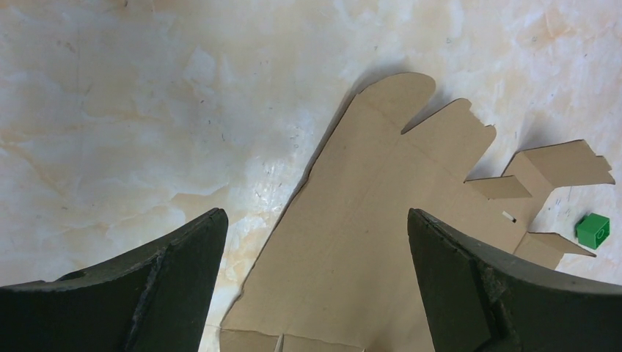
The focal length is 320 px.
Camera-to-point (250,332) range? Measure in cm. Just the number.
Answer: 22.5
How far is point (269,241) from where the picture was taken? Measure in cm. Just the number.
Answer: 20.9
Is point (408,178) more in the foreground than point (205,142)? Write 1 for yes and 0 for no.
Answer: 0
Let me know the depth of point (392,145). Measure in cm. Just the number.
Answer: 23.0
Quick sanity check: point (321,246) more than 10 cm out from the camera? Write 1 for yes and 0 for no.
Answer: 1
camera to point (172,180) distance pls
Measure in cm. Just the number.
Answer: 17.1
